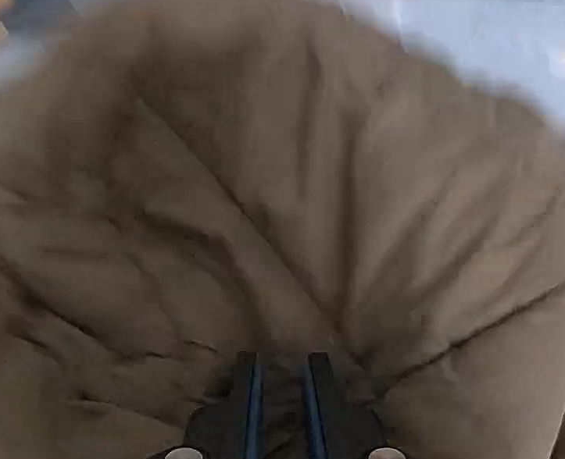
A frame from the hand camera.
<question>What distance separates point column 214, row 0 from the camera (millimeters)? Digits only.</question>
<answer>174</answer>
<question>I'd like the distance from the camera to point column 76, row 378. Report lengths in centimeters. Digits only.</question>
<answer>12.5</answer>
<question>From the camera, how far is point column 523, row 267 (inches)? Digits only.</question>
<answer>4.3</answer>
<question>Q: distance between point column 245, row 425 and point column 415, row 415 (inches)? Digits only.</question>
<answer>1.5</answer>
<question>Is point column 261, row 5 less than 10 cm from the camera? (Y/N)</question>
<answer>N</answer>
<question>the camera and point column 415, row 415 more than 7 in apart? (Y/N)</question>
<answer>N</answer>
